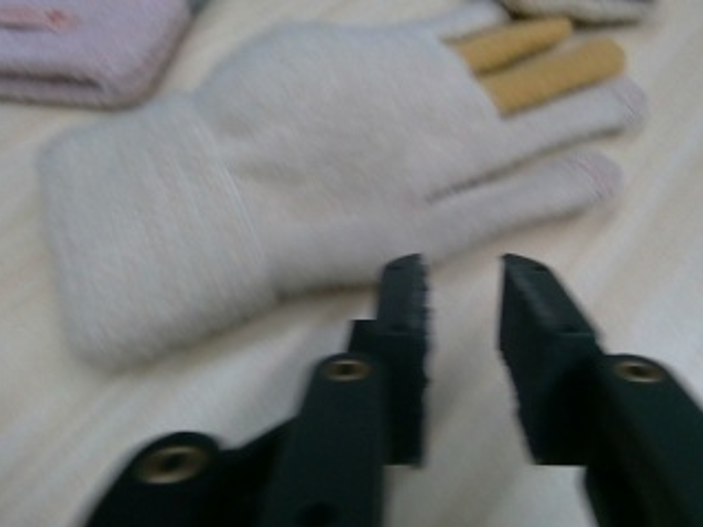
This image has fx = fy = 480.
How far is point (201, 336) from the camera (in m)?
0.13
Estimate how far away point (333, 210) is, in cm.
14.3
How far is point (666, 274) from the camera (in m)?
0.15
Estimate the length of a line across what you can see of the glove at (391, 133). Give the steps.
Real size ≈ 19.4 cm
Endpoints: (54, 247), (618, 58)
Apparent size = √((618 − 54)² + (247 − 58)²) = 595 px
